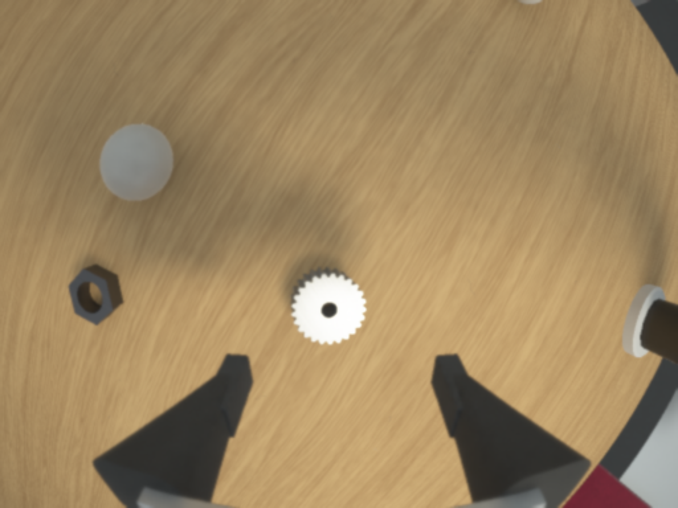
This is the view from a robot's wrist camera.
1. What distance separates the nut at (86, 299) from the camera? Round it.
7 in
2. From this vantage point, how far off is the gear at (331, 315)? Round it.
7 in
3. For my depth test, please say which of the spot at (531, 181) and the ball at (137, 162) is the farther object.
The spot at (531, 181)
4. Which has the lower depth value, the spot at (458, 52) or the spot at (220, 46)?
The spot at (220, 46)
